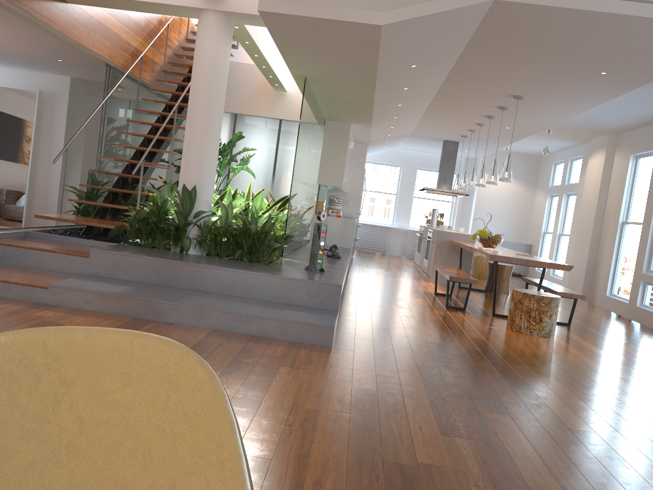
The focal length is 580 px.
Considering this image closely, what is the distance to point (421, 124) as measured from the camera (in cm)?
967

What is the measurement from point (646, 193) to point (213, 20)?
21.2 ft

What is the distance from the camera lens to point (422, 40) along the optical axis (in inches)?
182

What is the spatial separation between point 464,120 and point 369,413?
6.74 metres

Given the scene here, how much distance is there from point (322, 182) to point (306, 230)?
3.06ft

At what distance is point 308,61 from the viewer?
5.34 m

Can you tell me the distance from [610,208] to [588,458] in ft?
24.2

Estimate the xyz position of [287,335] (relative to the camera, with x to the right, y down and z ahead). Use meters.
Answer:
(-0.27, 0.64, 4.11)

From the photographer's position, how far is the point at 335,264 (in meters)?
6.15

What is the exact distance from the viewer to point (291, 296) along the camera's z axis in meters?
4.69

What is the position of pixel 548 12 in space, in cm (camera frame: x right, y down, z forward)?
(155, -162, 407)

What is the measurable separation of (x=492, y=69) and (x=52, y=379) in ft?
18.3

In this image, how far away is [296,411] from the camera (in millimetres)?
2755

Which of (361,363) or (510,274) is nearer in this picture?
(361,363)

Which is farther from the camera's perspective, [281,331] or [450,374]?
[281,331]

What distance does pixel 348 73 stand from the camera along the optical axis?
5.61 metres

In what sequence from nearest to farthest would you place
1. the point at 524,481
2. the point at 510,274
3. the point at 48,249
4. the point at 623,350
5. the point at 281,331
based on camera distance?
the point at 524,481 < the point at 281,331 < the point at 48,249 < the point at 623,350 < the point at 510,274

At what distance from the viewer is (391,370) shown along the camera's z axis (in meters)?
3.70

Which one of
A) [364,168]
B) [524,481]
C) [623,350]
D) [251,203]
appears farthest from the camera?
[364,168]

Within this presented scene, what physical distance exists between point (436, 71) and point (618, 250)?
4.72 metres

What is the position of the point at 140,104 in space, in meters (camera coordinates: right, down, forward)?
(-2.54, -1.92, 7.92)

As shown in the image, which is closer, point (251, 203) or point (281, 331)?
point (281, 331)

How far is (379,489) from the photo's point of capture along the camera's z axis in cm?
209
